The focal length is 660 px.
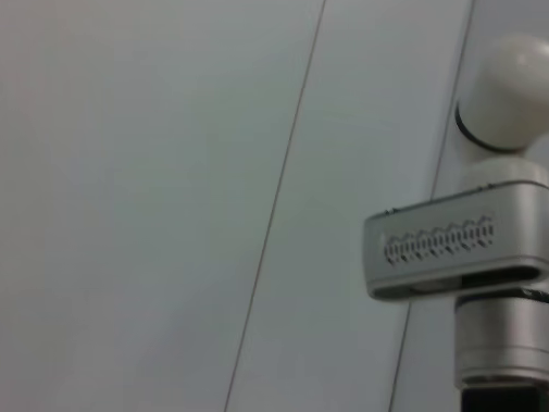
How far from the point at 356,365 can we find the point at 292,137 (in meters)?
0.349

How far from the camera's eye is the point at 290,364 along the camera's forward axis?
0.801 meters

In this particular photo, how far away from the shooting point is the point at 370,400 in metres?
0.958

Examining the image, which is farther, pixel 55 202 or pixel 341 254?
pixel 341 254

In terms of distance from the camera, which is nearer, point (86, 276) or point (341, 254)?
point (86, 276)

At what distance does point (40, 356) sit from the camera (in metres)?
0.530

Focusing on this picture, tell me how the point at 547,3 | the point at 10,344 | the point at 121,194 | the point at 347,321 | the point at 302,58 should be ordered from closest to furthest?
the point at 10,344
the point at 121,194
the point at 302,58
the point at 347,321
the point at 547,3

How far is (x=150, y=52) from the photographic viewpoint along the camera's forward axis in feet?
1.951

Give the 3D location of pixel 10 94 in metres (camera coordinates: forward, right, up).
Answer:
(0.493, -0.198, 0.084)

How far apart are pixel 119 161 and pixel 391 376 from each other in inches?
23.80

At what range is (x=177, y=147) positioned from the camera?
0.629 metres

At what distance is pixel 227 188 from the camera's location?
27.14 inches

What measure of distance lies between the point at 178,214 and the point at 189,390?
182mm

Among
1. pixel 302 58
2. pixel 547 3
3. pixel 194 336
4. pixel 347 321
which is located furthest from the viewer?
pixel 547 3

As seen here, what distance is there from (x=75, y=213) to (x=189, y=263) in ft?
0.477

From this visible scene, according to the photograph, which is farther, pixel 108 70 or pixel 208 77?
pixel 208 77

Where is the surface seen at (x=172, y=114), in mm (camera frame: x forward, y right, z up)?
(621, -96, 86)

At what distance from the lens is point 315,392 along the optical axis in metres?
0.848

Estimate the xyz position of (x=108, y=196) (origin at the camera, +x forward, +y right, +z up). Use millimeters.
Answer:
(570, -144, 9)

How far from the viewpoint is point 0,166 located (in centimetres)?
49.1

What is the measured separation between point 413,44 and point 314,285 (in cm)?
39.3

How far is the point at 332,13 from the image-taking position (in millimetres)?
809

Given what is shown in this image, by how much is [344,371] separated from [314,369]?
73mm
